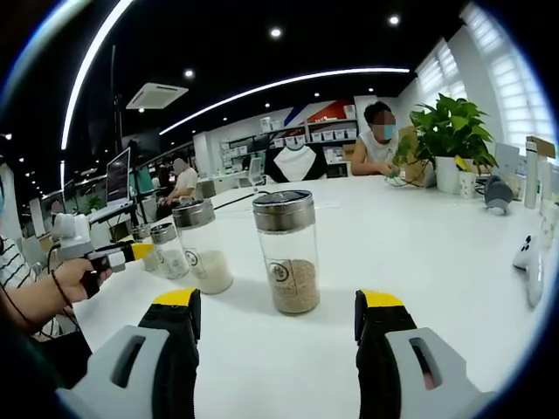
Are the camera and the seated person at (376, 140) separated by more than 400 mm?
yep

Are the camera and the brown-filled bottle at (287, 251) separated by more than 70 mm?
yep

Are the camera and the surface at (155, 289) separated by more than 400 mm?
nope

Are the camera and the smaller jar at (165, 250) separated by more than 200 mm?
yep

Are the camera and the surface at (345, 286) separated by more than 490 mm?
nope

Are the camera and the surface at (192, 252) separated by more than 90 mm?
yep

